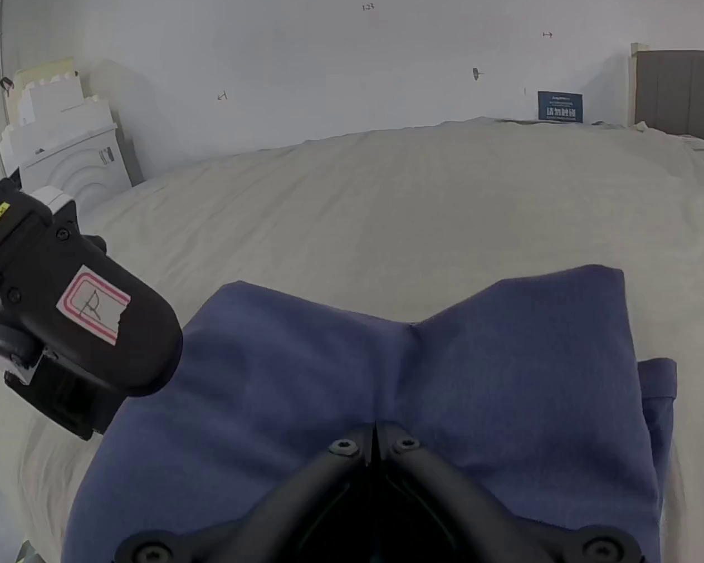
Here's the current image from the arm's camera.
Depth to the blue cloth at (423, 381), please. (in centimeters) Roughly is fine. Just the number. 13
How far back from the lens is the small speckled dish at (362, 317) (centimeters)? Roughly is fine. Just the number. Not visible
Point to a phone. No phone in this image
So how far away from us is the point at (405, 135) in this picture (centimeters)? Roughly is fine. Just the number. 75
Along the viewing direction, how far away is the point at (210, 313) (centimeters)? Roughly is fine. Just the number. 16
